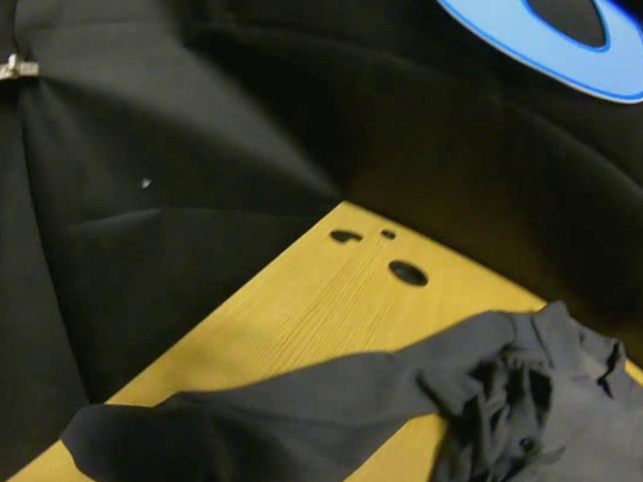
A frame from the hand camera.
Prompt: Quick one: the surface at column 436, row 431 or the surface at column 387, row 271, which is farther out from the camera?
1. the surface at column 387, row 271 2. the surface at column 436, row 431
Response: 1

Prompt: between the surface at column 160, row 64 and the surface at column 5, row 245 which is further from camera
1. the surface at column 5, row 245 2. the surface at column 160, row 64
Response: 2

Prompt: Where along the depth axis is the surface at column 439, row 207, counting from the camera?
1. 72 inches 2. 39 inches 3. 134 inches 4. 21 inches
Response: 4

